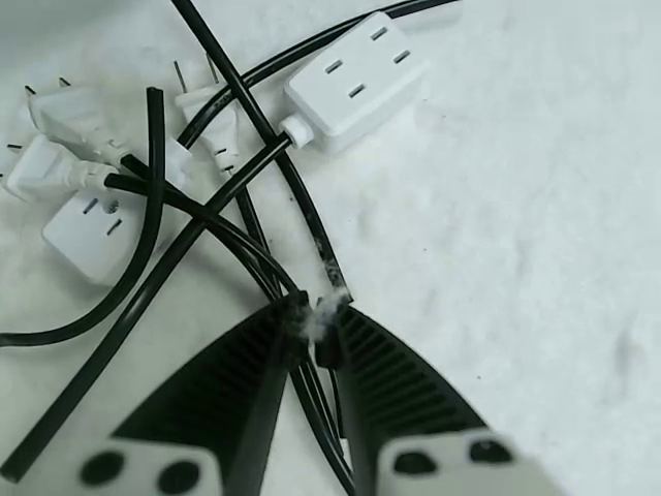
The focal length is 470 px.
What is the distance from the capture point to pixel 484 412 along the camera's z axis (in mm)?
166

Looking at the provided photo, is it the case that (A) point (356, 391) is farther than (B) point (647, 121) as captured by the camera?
No

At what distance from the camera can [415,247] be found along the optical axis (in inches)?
6.99

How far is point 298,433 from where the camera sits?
16.9 centimetres

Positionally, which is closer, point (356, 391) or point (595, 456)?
point (356, 391)

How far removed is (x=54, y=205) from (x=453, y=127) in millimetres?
162

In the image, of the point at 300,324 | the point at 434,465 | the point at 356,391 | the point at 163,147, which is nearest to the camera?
the point at 434,465

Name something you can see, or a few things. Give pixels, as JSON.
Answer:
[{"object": "black cord", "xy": [309, 221]}]

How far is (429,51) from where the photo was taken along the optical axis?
0.625 feet

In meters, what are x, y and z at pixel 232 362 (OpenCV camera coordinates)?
(-0.021, 0.027, 0.106)

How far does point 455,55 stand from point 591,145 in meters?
0.06

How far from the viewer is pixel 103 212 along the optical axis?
0.16 meters

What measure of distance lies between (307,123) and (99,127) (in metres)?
0.08

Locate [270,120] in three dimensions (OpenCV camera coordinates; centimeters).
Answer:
(-2.2, -4.8, 18.8)

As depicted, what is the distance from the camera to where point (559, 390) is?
0.544 ft

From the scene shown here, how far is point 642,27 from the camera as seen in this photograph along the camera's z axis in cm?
18.7

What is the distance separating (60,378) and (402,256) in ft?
0.45

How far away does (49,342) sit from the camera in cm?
17.1
